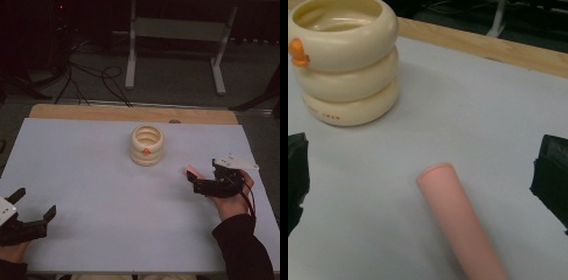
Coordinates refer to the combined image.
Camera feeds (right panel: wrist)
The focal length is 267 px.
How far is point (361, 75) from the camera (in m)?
0.228
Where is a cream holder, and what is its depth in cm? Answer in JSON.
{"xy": [341, 55], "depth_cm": 20.6}
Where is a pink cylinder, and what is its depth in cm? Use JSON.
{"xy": [459, 223], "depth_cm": 16.9}
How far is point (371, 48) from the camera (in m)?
0.215
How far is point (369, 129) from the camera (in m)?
0.268
